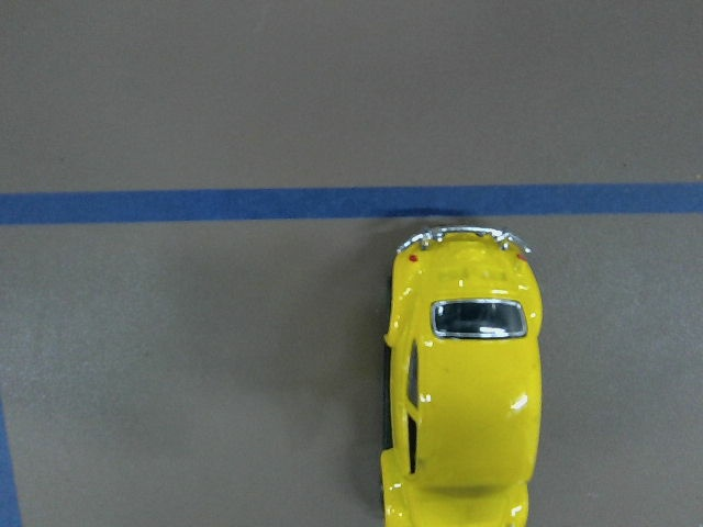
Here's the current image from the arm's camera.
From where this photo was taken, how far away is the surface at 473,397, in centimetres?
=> That's 13.7 centimetres.
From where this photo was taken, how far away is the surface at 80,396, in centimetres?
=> That's 17.5 centimetres.
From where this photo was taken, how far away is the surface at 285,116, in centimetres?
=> That's 16.1 centimetres.
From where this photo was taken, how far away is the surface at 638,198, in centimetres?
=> That's 16.8 centimetres.
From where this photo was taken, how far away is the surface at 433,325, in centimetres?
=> That's 14.0 centimetres.
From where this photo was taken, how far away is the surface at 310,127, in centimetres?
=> That's 16.1 centimetres.
